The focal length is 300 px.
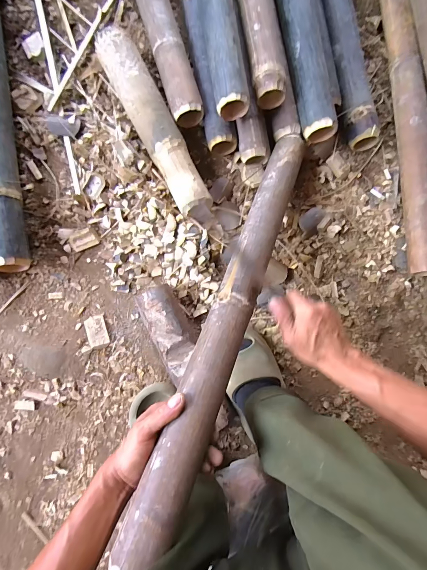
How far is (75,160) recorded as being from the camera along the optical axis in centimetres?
57.9

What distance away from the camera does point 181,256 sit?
56.2 centimetres

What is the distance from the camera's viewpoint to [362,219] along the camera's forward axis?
590mm

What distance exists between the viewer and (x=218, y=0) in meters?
0.51

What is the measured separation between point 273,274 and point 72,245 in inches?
15.49

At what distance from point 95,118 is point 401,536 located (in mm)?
713

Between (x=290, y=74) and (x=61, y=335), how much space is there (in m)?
0.65

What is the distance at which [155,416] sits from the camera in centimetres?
33.4

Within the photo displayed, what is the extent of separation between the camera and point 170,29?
1.808 feet

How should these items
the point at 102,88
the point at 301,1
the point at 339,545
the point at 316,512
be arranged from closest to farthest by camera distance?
the point at 339,545 < the point at 316,512 < the point at 301,1 < the point at 102,88

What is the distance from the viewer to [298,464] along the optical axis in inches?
11.10

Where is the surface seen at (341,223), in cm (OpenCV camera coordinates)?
(25.3, -12.0, 57.9)

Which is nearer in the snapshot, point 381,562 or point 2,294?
point 381,562

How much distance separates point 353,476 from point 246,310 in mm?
228

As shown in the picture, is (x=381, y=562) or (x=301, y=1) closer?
(x=381, y=562)

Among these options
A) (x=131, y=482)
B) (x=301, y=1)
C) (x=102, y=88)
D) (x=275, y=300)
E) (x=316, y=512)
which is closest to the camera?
(x=316, y=512)

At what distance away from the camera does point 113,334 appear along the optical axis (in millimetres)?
564

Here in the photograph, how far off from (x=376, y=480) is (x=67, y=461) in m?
0.55

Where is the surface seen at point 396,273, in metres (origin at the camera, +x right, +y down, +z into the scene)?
(0.374, -0.023, 0.593)

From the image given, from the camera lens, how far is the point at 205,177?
60.0cm

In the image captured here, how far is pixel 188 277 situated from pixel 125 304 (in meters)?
0.13

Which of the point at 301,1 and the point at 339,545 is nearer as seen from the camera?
the point at 339,545

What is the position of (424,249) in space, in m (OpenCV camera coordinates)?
(0.389, -0.064, 0.536)
